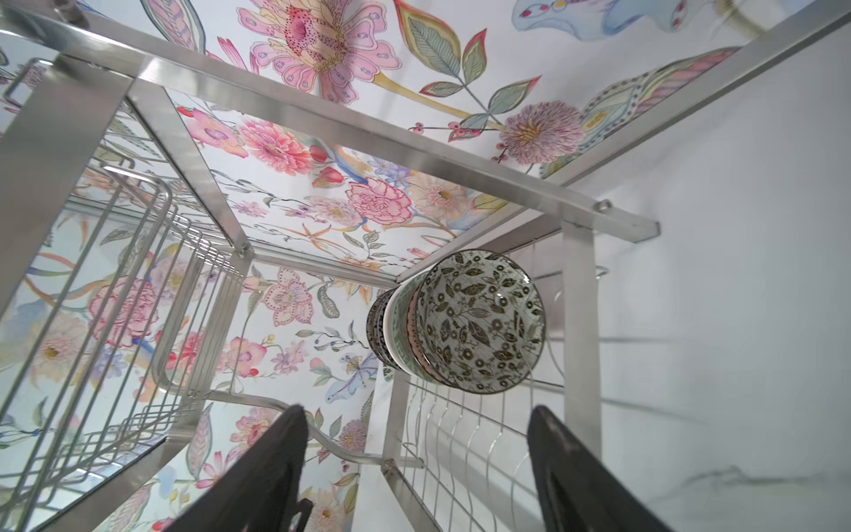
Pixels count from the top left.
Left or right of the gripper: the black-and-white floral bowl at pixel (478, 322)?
I'd say right.
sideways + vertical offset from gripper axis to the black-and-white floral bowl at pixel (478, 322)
Move 6.2 cm right and 10.3 cm down.
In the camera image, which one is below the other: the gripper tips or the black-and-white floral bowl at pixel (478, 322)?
The gripper tips appear below the black-and-white floral bowl at pixel (478, 322) in the camera image.
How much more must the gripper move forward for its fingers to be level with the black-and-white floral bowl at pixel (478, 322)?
About 17.9 cm along the axis.
